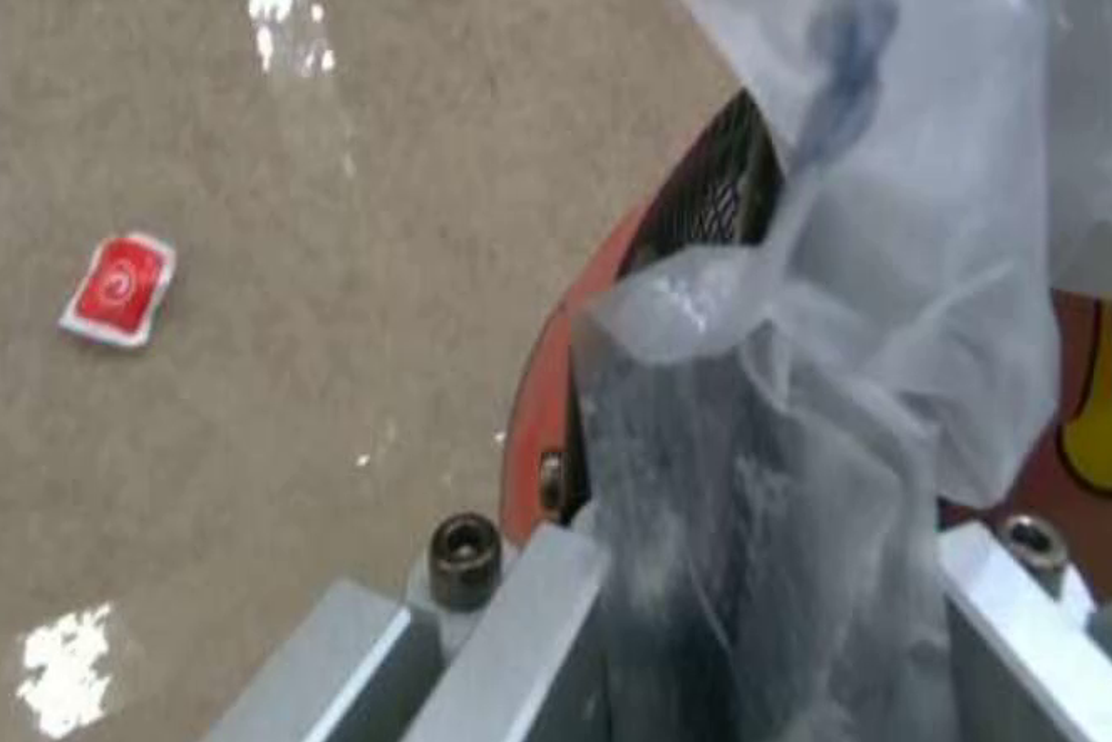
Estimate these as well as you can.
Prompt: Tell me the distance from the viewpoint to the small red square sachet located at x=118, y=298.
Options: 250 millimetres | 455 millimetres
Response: 455 millimetres

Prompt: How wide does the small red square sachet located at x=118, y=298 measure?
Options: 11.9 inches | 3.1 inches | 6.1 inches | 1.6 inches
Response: 1.6 inches

